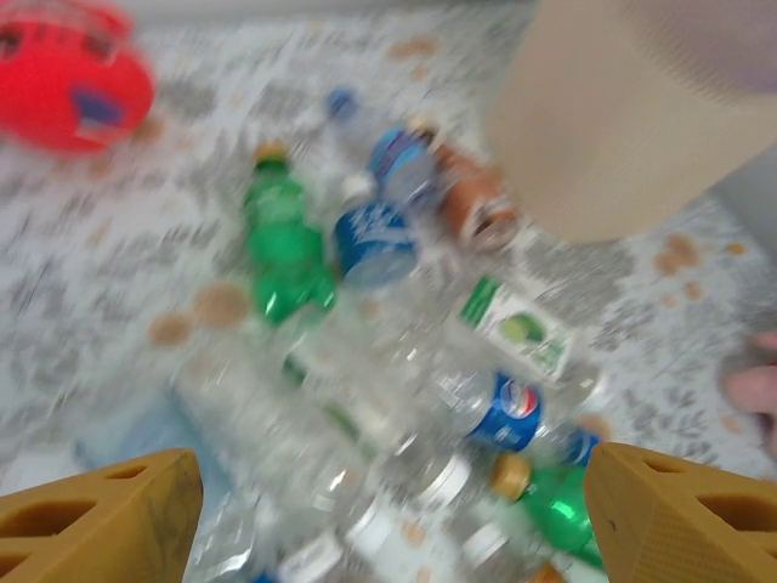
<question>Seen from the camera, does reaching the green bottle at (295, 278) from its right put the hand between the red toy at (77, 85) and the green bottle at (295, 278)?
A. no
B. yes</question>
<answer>A</answer>
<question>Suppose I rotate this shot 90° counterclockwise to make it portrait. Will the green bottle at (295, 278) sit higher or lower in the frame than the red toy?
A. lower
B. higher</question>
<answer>B</answer>
